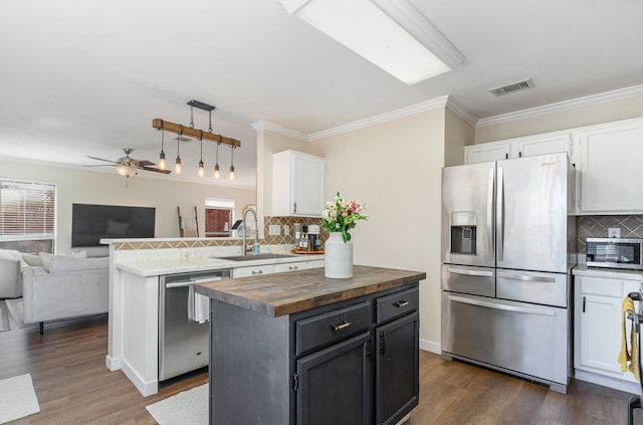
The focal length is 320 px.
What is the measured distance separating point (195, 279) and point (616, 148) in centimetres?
379

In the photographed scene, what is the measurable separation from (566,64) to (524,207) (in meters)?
1.18

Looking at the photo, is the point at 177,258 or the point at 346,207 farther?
the point at 177,258

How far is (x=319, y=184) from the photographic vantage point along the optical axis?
174 inches

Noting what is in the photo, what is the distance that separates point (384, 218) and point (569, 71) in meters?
2.13

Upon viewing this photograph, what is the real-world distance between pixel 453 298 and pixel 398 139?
1817 mm

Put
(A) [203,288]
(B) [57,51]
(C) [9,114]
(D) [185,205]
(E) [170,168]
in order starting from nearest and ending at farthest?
(A) [203,288], (B) [57,51], (C) [9,114], (E) [170,168], (D) [185,205]

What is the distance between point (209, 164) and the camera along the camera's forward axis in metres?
6.99

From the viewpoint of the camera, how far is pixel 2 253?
5691 millimetres

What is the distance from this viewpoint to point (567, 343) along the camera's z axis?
254cm

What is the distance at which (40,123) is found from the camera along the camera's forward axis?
4211mm

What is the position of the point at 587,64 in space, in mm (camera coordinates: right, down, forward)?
(2134, -1186, 2607)

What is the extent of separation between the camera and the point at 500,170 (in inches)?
113

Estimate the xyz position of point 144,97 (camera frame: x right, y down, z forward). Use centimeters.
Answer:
(-184, -119, 337)

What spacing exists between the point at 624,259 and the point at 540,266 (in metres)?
0.80

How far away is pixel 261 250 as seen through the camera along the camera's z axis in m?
4.06

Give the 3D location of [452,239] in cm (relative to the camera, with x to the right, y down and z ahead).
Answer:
(129, 27, 319)

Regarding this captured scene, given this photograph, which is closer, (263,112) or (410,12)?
(410,12)

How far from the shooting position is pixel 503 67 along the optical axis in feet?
8.79

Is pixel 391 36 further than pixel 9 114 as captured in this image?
No

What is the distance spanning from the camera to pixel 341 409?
1.58 metres

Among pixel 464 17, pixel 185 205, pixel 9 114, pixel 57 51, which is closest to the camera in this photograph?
pixel 464 17

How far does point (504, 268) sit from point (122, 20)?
3.43 m
